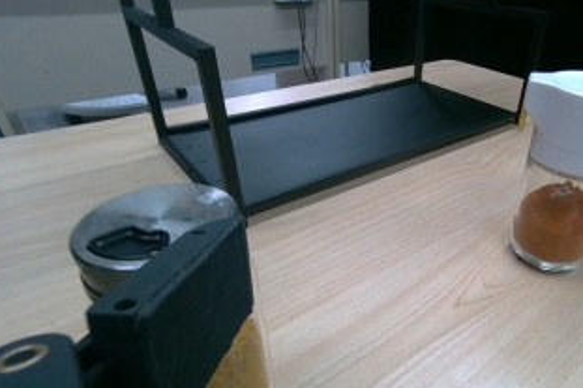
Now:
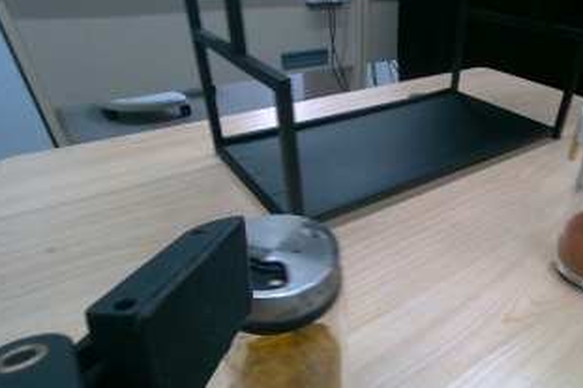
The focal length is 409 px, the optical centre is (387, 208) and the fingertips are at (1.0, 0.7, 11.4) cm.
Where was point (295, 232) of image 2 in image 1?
[191, 200]
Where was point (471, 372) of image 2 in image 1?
[414, 359]
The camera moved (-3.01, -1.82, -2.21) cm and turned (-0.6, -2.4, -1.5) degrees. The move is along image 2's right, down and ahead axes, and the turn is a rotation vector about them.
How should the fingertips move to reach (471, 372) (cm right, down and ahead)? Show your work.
In image 1: (414, 359)
Lens distortion: small
With the camera's turn undone = (414, 359) rotated by (0.6, 2.4, 1.5) degrees = (427, 356)
Parallax in x = 427 − 471 = -44 px
Pixels from centre = 427 − 387 = 40 px
Depth = (focal length × move right − pixels from centre × move ahead) ÷ parallax = (409 × (-3.01) − 40 × (-2.21)) ÷ (-44) = (-1231.09 − (-88.4)) ÷ (-44) = -1142.69 ÷ (-44) = 26.0 cm
Right of the camera = (x − centre x) × depth ÷ focal length = (471 − 387) × 26.0 ÷ 409 = 5.3 cm
Down from the camera = (y − centre y) × depth ÷ focal length = (372 − 208) × 26.0 ÷ 409 = 10.4 cm
Offset = (right, down, depth) − fingertips = (5.3, 10.4, 26.0) − (1.0, 0.7, 11.4) = (4.3, 9.7, 14.6) cm
Is that point where the fingertips would close? no
